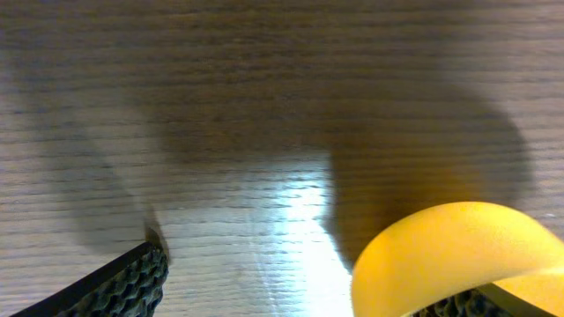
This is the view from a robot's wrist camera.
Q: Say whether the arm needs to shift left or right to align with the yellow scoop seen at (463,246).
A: right
